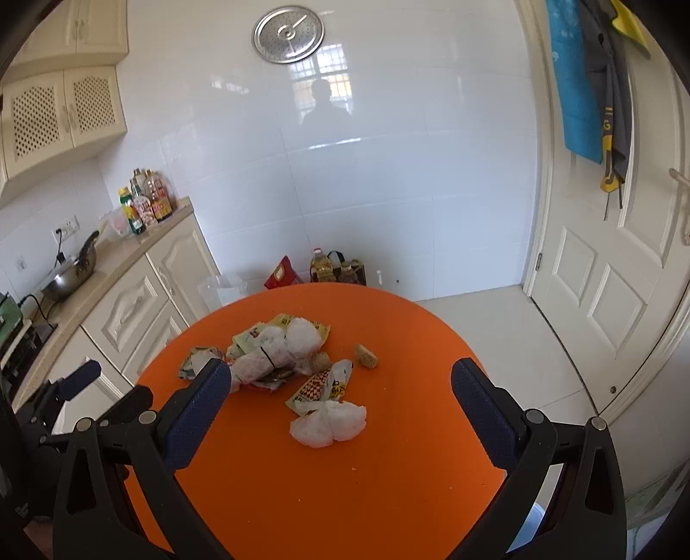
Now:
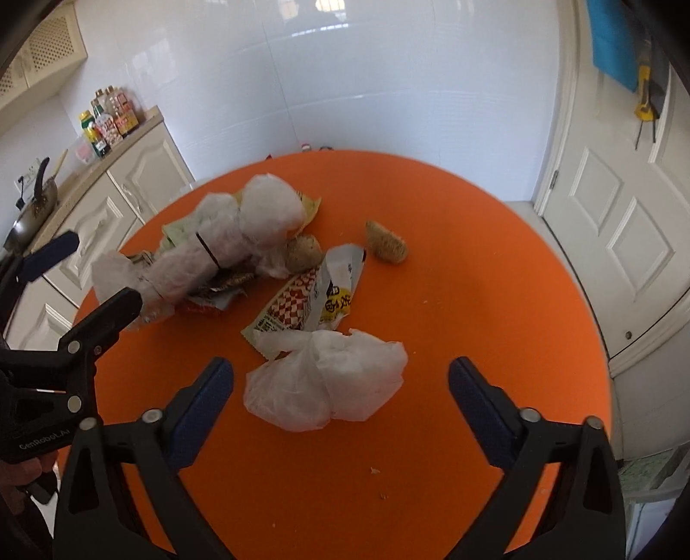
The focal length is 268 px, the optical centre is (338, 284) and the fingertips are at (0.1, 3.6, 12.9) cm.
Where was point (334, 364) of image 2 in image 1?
[334, 413]
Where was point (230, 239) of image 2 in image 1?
[281, 354]
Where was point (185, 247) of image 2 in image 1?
[254, 355]
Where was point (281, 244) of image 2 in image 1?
[308, 357]
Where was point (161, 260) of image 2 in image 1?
[240, 361]
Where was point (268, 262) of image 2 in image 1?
[300, 366]
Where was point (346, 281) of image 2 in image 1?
[342, 378]
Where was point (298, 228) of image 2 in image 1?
[318, 349]
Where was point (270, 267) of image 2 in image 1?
[301, 368]
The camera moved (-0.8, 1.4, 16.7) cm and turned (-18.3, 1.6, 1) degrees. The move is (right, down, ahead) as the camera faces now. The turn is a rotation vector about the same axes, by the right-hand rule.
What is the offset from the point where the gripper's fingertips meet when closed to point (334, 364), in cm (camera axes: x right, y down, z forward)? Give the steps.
Same point in image 1: (334, 413)
Lens distortion: too large to triangulate
Estimated depth ≈ 10.9 cm
Right of the camera ≈ -0.2 cm
Down from the camera ≈ 3.4 cm
From the fingertips = (right, down, depth) - fingertips = (-0.2, 3.4, 10.9) - (0.1, 3.6, 12.9) = (-0.3, -0.2, -2.0) cm
Between the fingers? yes
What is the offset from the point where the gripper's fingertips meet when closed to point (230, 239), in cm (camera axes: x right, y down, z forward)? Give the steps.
Same point in image 1: (281, 354)
Lens distortion: too large to triangulate
Estimated depth ≈ 16.6 cm
Right of the camera ≈ -7.2 cm
Down from the camera ≈ -3.0 cm
From the fingertips = (right, down, depth) - fingertips = (-7.2, -3.0, 16.6) - (0.1, 3.6, 12.9) = (-7.3, -6.6, 3.7) cm
Between the fingers? no
